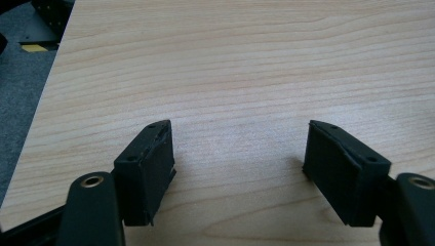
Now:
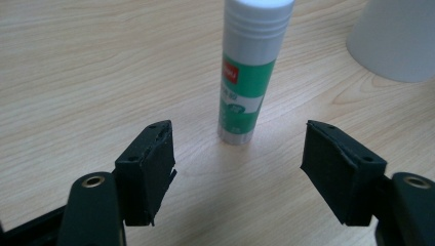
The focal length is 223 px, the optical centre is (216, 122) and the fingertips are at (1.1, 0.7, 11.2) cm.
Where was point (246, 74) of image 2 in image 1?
out of view
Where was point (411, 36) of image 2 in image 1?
out of view
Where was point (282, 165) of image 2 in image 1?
out of view
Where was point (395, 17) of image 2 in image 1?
out of view
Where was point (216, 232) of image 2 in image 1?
out of view
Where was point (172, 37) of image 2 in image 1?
[392, 10]
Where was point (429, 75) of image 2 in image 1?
out of view
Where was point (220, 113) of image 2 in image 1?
out of view
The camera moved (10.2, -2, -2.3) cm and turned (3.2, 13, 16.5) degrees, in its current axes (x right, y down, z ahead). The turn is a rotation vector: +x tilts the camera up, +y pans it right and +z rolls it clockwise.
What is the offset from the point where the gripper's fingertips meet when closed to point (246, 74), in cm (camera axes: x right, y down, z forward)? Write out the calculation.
Same point in image 1: out of view, so can't triangulate
Depth ≈ 10.1 cm
Right of the camera = (x - centre x) * depth / focal length = (246 - 216) * 10.1 / 223 = 1.4 cm
Down from the camera = (y - centre y) * depth / focal length = (74 - 122) * 10.1 / 223 = -2.2 cm
From the fingertips = (right, down, depth) - fingertips = (1.4, -2.2, 10.1) - (1.1, 0.7, 11.2) = (0.3, -2.9, -1.1) cm
Is that point where the fingertips would close? no
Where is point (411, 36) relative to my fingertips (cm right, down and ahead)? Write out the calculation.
Same point in image 1: out of view, so can't triangulate
Depth ≈ 16.4 cm
Right of the camera ≈ 14.5 cm
Down from the camera ≈ -6.4 cm
From the fingertips = (right, down, depth) - fingertips = (14.5, -6.4, 16.4) - (1.1, 0.7, 11.2) = (13.4, -7.1, 5.2) cm
Is that point where the fingertips would close? no
